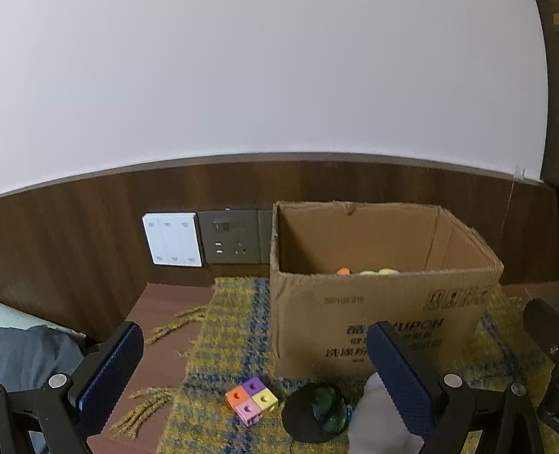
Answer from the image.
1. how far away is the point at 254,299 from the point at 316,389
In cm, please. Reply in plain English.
Measured point to point, the point at 316,389 and the point at 254,299 are 20.6 cm apart.
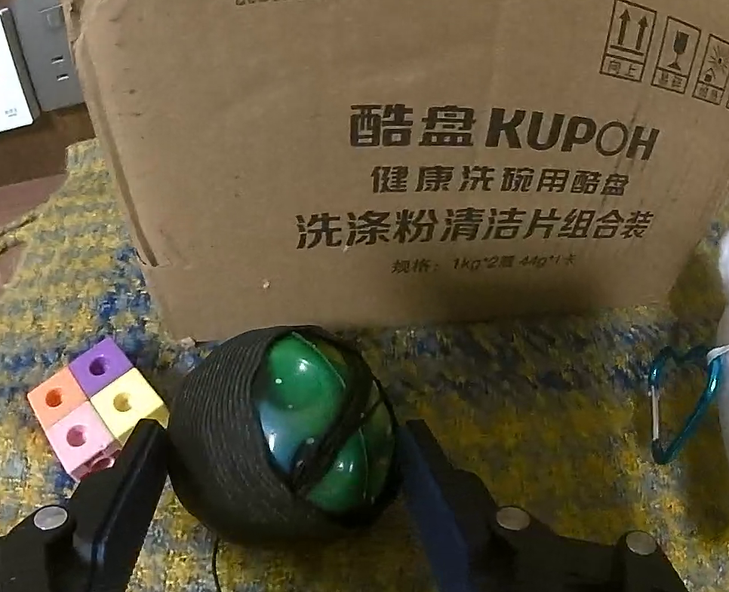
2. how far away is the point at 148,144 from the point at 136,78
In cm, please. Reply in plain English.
Measured point to point, the point at 136,78 and the point at 148,144 are 1.9 cm apart.
